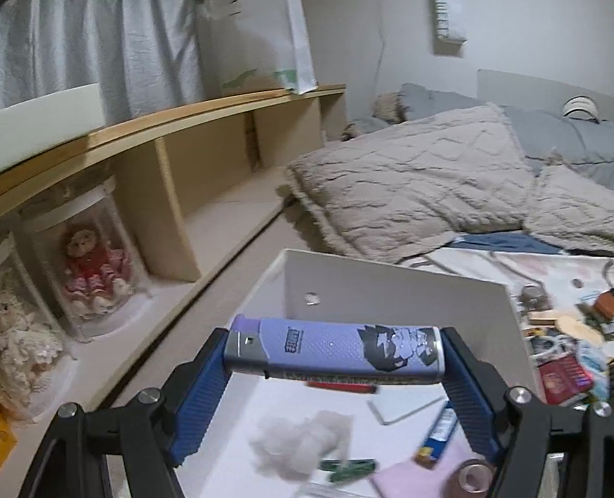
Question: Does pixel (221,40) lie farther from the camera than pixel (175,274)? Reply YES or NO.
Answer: YES.

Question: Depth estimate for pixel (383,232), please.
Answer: I'd say 0.538 metres.

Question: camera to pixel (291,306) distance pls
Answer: It's 0.396 metres away.

